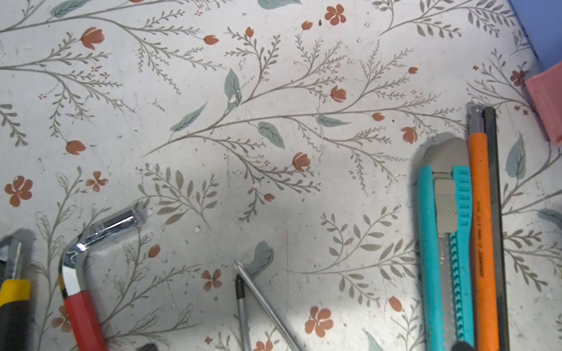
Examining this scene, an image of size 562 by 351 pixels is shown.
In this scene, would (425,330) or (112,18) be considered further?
(112,18)

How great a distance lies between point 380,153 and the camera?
19.5 centimetres

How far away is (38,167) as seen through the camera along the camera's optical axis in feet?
0.645

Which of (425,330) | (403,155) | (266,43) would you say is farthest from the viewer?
(266,43)

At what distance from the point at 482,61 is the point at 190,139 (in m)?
0.216

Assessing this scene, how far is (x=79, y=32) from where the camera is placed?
220 millimetres

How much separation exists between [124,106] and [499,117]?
259 millimetres

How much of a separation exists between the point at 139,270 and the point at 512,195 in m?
0.244

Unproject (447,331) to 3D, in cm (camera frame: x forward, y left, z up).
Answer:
(15.7, -9.6, -8.4)

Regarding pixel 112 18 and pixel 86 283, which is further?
pixel 112 18

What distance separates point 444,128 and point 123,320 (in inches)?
9.18

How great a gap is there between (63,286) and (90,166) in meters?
0.068

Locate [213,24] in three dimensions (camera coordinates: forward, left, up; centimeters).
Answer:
(22.1, 4.7, 10.1)

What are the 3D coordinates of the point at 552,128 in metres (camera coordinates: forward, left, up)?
(0.187, -0.185, 0.030)

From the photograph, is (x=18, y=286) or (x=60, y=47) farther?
(x=60, y=47)

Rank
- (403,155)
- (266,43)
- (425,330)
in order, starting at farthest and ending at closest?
(266,43) → (403,155) → (425,330)

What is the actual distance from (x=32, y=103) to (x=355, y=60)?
8.56 inches

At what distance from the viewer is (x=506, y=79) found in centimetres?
20.7

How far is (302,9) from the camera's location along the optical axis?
223mm

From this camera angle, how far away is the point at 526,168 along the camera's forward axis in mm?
190

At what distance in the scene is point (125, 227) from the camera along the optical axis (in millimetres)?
177

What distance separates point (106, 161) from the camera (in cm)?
19.7

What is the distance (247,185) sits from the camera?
7.53 inches
